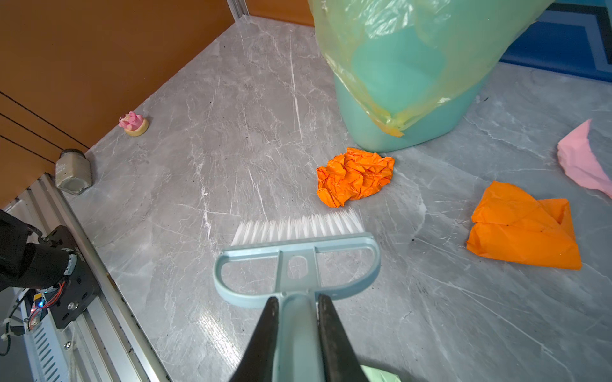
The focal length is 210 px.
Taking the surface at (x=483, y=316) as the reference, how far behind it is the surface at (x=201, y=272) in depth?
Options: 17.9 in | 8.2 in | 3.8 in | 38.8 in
3.8 in
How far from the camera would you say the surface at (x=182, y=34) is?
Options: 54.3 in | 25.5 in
25.5 in
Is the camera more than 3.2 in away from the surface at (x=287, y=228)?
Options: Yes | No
Yes
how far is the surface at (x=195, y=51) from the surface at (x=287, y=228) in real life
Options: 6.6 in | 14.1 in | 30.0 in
30.0 in
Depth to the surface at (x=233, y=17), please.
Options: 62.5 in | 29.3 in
29.3 in
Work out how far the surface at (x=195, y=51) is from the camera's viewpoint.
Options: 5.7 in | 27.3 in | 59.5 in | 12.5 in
27.3 in
